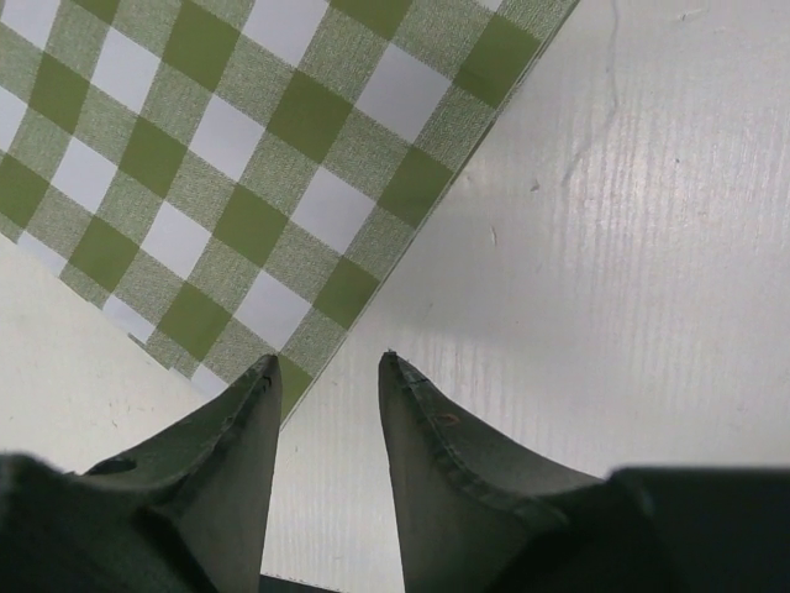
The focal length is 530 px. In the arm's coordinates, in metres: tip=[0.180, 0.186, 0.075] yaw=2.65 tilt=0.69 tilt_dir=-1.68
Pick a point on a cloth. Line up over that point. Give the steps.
Cloth: pixel (207, 147)
Spot straight below the gripper: (378, 307)
Gap right in the image ≈ -0.068 m
Gap up in the image ≈ 0.060 m
Image right, in the arm's axes = (cos(yaw), sin(yaw)) = (cos(2.65), sin(2.65)) = (-0.882, 0.472)
Image up, in the arm's axes = (-sin(yaw), cos(yaw)) = (-0.472, -0.882)
Move = gap right × image right + gap up × image up = -0.068 × (-0.882, 0.472) + 0.060 × (-0.472, -0.882) = (0.032, -0.085) m
Target = tip + move = (0.180, 0.186) + (0.032, -0.085) = (0.212, 0.101) m
Distance to move = √(0.032² + (-0.085)²) = 0.091 m
Lined up to begin with (within 0.02 m)? 0.091 ≥ 0.02, so no
